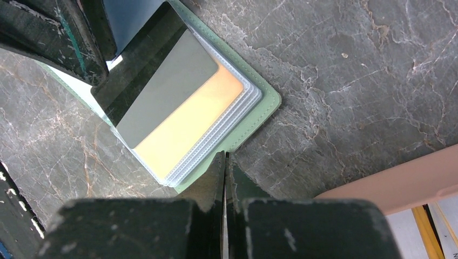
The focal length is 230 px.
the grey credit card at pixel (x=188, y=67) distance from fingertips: 5.9 centimetres
